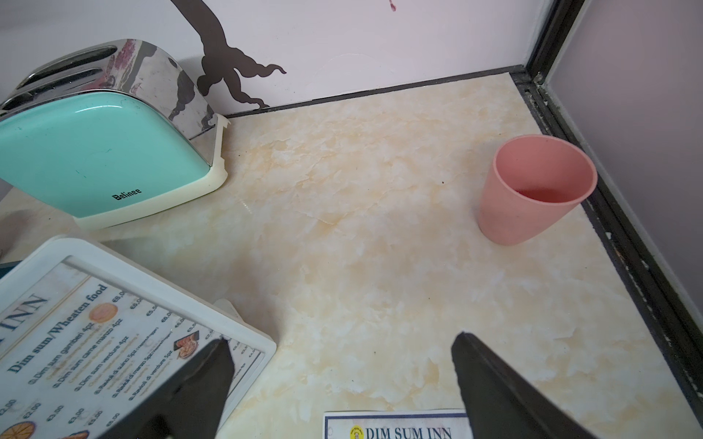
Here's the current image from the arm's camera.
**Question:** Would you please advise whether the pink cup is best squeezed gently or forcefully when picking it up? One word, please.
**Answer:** Gently

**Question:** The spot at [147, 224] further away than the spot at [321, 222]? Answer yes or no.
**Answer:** yes

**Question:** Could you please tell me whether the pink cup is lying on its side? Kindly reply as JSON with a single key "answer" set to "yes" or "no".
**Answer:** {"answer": "no"}

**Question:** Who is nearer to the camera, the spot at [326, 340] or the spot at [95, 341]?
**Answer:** the spot at [95, 341]

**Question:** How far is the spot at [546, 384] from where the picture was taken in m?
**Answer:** about 0.228 m

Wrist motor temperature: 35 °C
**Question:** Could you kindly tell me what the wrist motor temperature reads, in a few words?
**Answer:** 35 °C

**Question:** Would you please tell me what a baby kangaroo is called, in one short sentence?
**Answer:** A baby kangaroo is called a joey.

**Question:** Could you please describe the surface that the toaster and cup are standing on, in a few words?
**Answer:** A cream, marble-patterned surface

